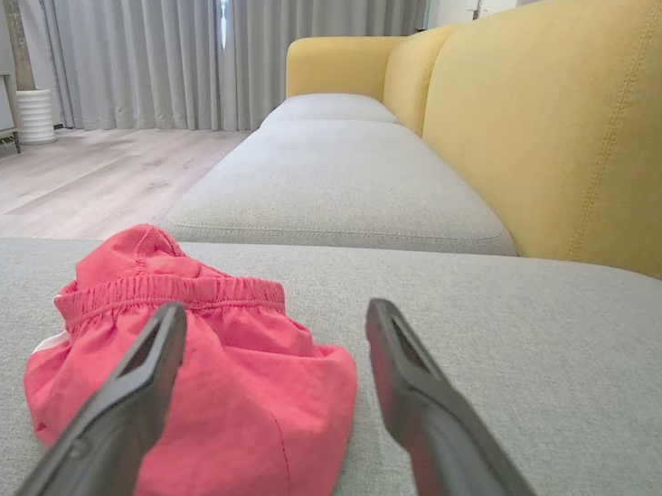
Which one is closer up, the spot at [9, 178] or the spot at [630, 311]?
The spot at [630, 311].

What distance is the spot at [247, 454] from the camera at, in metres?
~0.175 m.

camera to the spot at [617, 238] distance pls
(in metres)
~0.618 m.

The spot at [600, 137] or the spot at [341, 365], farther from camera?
The spot at [600, 137].

